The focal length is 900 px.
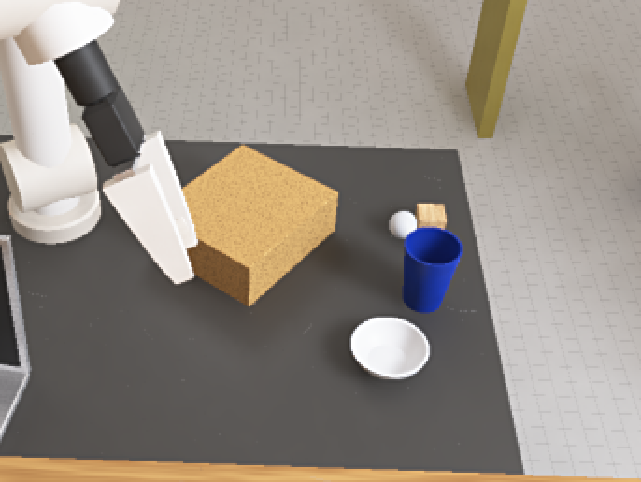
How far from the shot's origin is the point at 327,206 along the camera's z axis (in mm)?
1375

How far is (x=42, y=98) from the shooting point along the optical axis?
122.5 cm

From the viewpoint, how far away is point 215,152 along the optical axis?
1.566m

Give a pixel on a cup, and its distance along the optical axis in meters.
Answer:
[428, 277], 1.256 meters

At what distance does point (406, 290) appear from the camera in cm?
130.5

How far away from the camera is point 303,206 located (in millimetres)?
1354

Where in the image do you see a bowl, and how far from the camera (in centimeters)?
(389,348), 125.7 centimeters

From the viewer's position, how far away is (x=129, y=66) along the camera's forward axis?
2.871 m

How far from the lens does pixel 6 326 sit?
1124 mm

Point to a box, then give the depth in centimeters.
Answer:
(255, 223), 131.9 centimeters

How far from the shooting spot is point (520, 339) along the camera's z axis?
212.3 centimetres

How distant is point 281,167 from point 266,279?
0.668 feet

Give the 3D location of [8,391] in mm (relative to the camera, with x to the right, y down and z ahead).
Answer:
(-405, 195, 1143)

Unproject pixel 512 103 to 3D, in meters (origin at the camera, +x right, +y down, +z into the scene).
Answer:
(0.585, -0.417, 2.846)
